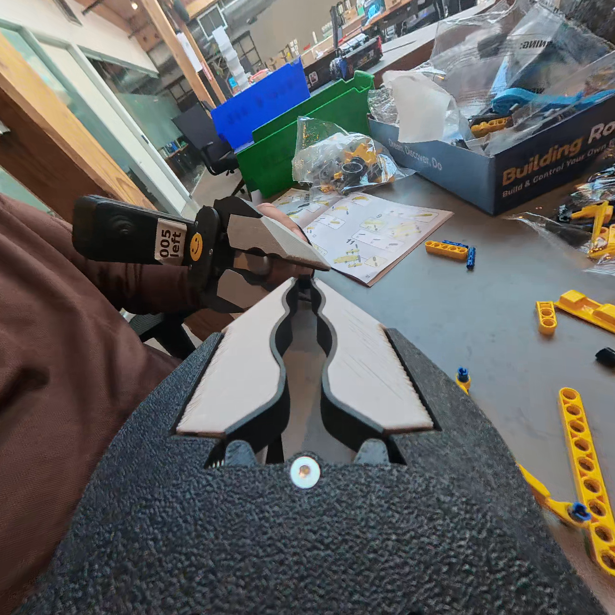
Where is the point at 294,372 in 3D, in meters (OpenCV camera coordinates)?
(-0.012, 0.056, 0.224)

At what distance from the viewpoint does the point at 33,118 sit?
2.001 ft

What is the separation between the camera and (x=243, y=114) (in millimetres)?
730

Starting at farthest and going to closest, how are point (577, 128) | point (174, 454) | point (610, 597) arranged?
point (577, 128) > point (610, 597) > point (174, 454)

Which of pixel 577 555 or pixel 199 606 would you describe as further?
pixel 577 555

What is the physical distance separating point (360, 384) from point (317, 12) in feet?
23.17

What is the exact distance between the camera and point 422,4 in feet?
7.78

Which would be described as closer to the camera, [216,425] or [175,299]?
[216,425]

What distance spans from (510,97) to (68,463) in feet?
1.73

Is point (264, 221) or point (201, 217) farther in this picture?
point (201, 217)

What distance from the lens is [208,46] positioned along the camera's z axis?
4.87 metres

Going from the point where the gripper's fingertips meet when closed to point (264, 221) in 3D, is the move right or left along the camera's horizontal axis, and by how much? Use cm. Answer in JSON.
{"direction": "left", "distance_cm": 2.8}

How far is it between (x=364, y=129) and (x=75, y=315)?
1.774 feet

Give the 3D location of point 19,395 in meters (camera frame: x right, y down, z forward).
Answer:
(-0.226, 0.069, 0.203)

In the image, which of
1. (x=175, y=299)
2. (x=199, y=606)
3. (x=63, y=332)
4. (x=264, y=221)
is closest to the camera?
(x=199, y=606)

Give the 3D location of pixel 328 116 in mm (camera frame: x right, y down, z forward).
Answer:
(39, -350, 473)

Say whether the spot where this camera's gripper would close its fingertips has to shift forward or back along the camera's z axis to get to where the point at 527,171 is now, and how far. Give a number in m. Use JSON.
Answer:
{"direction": "forward", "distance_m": 0.068}

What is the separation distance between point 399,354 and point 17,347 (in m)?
0.30

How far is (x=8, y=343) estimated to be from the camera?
208 mm

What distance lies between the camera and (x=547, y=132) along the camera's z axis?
0.666 ft

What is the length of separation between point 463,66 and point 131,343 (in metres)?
0.44

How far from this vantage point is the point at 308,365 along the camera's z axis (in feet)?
0.73

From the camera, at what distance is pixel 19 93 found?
58.8 cm

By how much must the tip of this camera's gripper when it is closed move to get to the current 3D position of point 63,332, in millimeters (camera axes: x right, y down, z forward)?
(-232, 38, 93)

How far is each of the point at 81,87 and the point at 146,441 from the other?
550.8cm

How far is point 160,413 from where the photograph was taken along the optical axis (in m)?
0.07

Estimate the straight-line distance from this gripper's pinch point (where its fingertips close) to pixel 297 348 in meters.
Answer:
0.10
